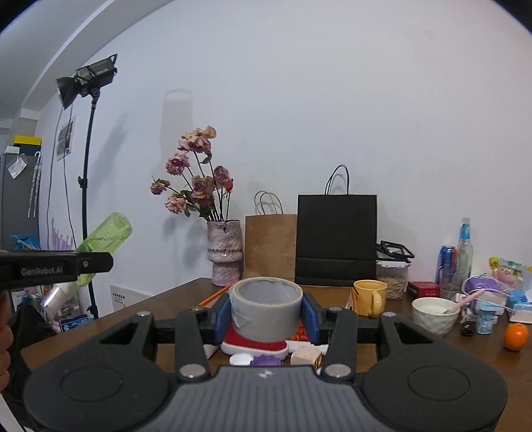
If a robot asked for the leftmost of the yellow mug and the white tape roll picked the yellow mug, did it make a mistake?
yes
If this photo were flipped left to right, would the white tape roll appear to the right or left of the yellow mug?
right
